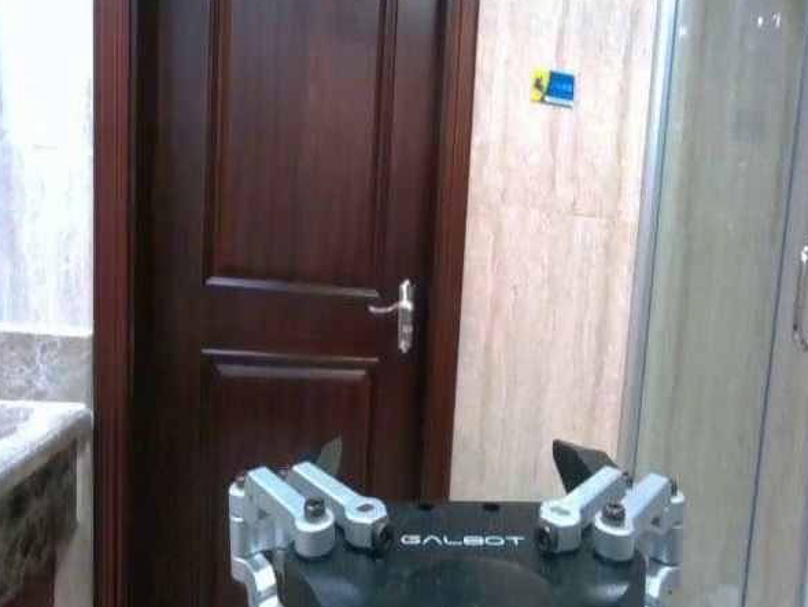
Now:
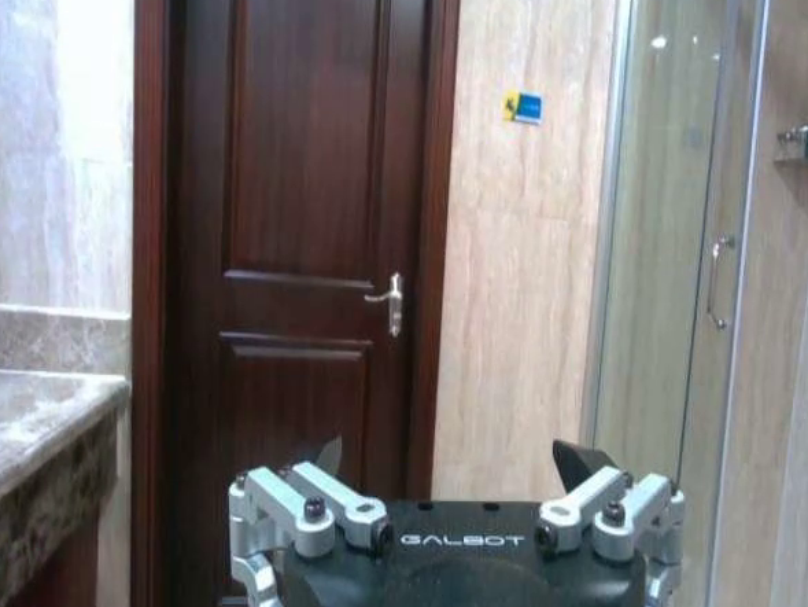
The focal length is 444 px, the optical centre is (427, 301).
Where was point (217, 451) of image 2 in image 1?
[199, 486]
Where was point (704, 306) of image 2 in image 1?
[788, 322]
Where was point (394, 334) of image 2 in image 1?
[404, 350]
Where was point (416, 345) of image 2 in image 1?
[429, 361]
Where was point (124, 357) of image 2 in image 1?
[84, 381]
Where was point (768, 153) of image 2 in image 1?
out of view
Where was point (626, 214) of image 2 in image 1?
[672, 211]
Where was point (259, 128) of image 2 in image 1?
[247, 112]
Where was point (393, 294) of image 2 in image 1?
[402, 304]
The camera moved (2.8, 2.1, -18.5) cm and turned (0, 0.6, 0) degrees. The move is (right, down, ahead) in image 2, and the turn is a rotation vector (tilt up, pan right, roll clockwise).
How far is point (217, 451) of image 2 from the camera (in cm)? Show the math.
Match in image 1: (199, 486)
Lens distortion: small, but non-square pixels can throw off triangulation
Depth by eye ≈ 128.9 cm
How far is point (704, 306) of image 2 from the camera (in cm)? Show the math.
Match in image 1: (788, 322)
Lens distortion: small
With the camera's turn undone = (788, 322) rotated by (0, -0.6, 0) degrees = (780, 322)
Shift in x = 780 - 704 = 76 px
Pixels from centre = 780 - 427 = 353 px
Depth = (focal length · move right - pixels from centre · move ahead) / shift = (444 · 2.8 - 353 · (-18.5)) / 76 = (1243.2 - (-6530.5)) / 76 = 7773.7 / 76 = 102.3 cm
